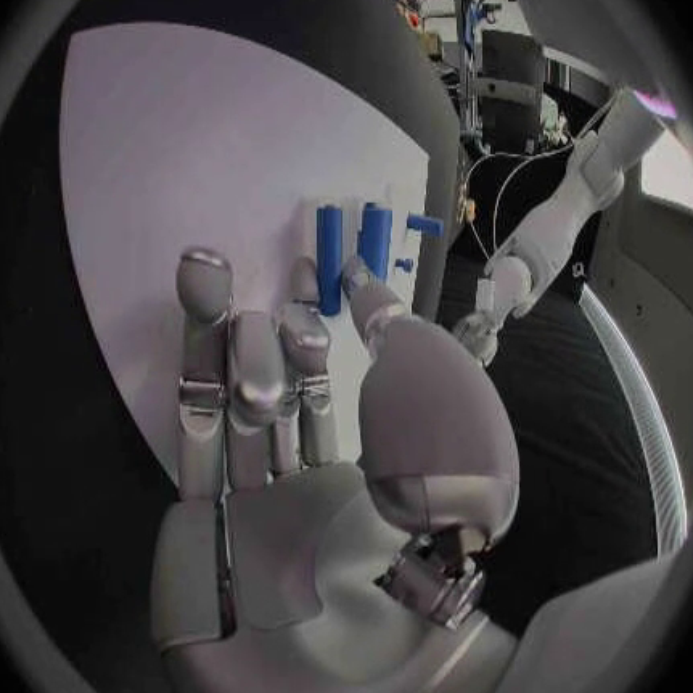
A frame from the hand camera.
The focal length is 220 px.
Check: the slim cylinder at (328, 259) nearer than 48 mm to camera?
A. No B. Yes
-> A
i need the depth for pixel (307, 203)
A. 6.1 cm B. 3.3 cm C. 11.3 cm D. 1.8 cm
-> C
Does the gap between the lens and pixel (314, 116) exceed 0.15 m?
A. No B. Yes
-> A
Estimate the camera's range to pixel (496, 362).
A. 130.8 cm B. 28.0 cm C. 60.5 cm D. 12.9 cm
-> A
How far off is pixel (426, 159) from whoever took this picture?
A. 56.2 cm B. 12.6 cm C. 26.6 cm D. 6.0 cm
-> C
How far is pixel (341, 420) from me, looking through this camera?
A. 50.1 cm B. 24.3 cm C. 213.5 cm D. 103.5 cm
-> B
